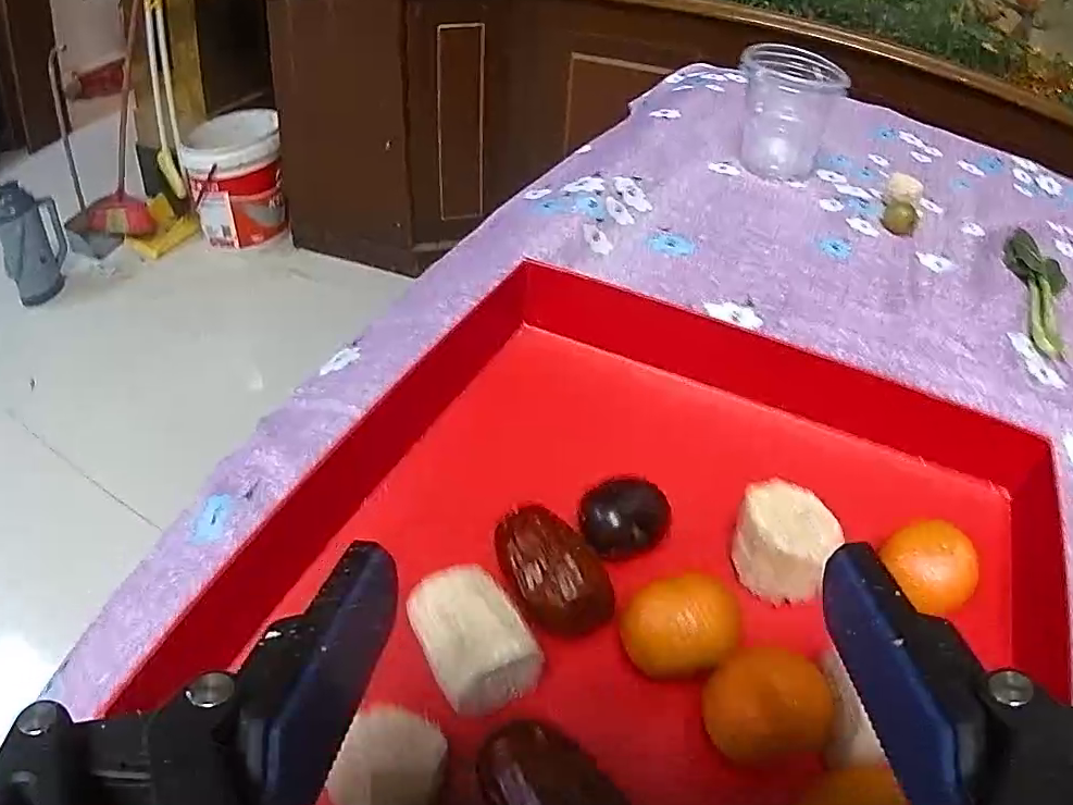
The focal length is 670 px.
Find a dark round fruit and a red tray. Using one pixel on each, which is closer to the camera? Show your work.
Dark round fruit: at (623, 514), depth ≈ 20.0 cm
Red tray: at (569, 381), depth ≈ 27.1 cm
Compare the depths: 20.0 < 27.1
Answer: dark round fruit
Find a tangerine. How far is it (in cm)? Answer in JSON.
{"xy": [768, 705], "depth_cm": 14.9}
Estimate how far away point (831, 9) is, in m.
1.15
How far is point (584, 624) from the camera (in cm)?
17.6
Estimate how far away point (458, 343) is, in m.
0.25
